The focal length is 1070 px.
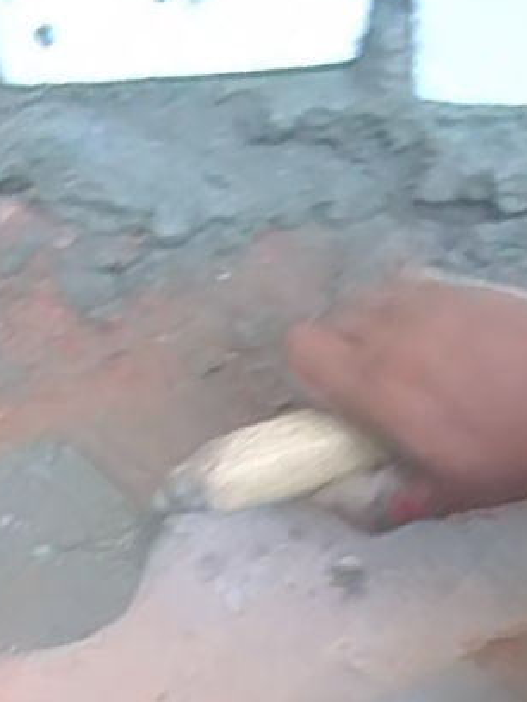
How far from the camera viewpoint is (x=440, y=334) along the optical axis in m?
0.413

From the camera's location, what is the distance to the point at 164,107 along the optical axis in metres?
0.589

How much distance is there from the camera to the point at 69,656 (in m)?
0.440

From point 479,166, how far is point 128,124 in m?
0.185

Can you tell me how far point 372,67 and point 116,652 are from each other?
315 mm

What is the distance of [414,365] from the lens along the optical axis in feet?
1.334

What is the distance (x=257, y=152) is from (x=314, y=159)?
3.0cm

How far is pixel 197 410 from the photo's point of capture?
54.3cm

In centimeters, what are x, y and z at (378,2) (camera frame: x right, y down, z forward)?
(5.5, -16.7, 56.5)

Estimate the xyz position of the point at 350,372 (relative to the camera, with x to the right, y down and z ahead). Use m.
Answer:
(0.033, 0.009, 0.414)

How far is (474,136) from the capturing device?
56.2cm

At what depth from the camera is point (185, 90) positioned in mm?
584

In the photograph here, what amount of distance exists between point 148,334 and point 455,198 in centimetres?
17.5

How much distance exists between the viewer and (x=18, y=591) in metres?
0.450

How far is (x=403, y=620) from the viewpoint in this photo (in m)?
0.449

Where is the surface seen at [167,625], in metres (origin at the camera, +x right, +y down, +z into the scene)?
(-0.042, 0.119, 0.451)
